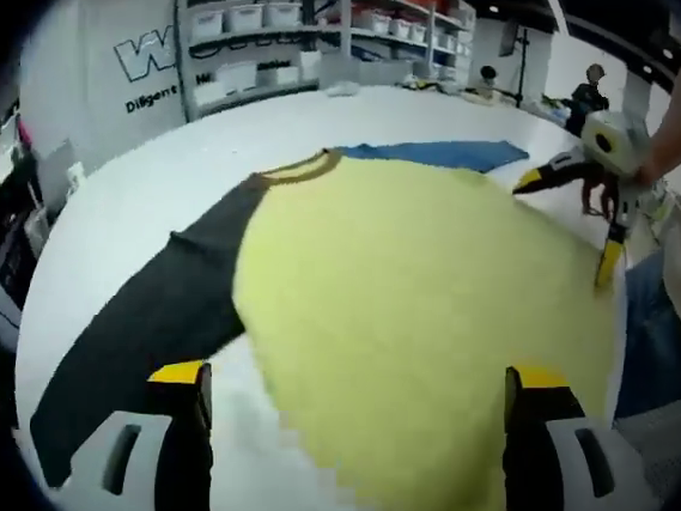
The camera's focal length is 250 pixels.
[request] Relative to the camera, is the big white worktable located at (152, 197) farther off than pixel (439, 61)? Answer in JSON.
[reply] {"result": false}
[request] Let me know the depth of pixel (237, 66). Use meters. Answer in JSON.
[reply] {"result_m": 1.617}
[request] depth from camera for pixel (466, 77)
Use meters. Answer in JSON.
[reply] {"result_m": 3.529}
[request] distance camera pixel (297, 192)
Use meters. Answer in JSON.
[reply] {"result_m": 0.284}
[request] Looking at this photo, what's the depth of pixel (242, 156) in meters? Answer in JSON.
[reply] {"result_m": 0.393}
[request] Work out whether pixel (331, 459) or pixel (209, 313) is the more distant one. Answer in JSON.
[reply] {"result": "pixel (209, 313)"}
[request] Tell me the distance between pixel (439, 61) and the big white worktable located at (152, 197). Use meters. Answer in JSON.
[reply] {"result_m": 4.727}
